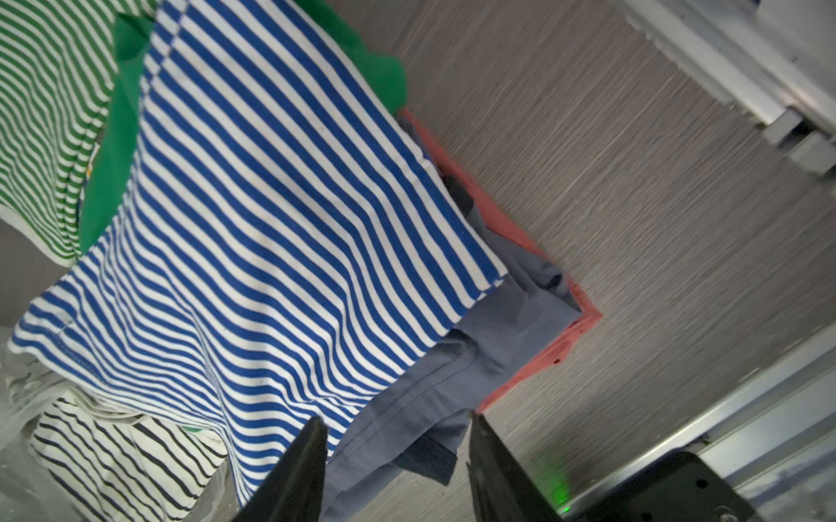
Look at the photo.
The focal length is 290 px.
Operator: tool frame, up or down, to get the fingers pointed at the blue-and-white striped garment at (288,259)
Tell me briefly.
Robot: Move up.
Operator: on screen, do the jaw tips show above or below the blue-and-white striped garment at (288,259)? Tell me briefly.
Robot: The jaw tips appear below the blue-and-white striped garment at (288,259) in the photo.
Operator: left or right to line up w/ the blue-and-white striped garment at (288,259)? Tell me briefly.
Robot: left
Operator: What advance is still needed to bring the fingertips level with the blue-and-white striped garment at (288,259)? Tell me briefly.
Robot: Around 6.8cm to go.
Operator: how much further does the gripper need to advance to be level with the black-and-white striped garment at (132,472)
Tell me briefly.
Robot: Estimated 12.1cm.
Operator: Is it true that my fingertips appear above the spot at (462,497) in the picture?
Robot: Yes.
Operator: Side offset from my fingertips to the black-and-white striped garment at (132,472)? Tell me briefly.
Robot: Estimate: 29.9cm to the left.
